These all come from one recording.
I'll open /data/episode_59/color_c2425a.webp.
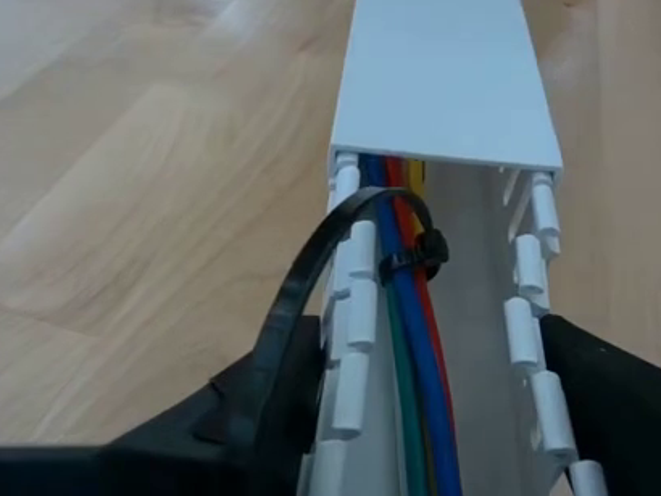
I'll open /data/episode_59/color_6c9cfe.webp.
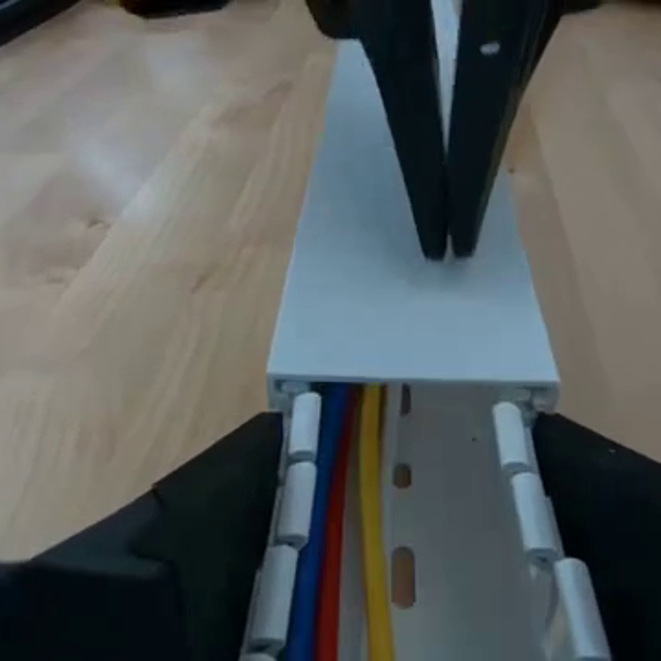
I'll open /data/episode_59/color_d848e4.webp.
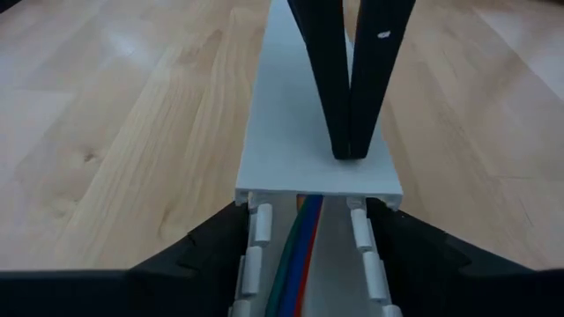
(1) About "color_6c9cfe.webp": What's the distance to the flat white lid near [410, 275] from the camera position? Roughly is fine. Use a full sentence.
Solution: The image puts the flat white lid near [410, 275] at a depth of 12 cm.
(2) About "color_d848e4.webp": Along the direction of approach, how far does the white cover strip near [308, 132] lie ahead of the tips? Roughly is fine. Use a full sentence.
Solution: The approach-axis offset between the TCP and the white cover strip near [308, 132] is 1 cm.
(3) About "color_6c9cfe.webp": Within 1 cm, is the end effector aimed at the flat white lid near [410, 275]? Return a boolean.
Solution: false
